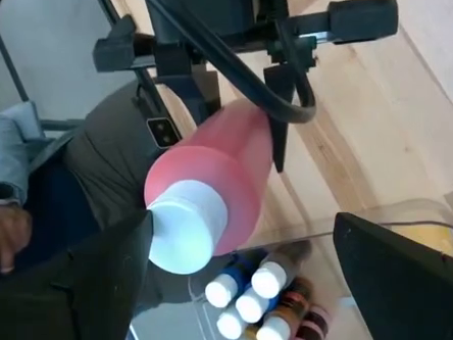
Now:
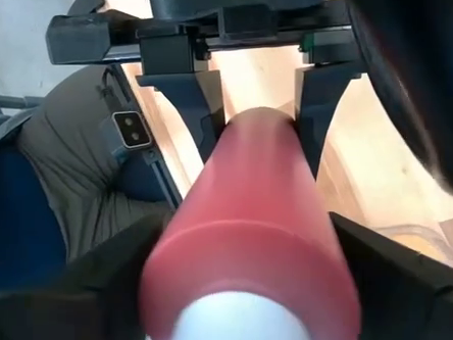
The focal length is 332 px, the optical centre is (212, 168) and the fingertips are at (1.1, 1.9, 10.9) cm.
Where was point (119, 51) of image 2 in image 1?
[141, 60]
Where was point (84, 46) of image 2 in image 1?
[117, 59]
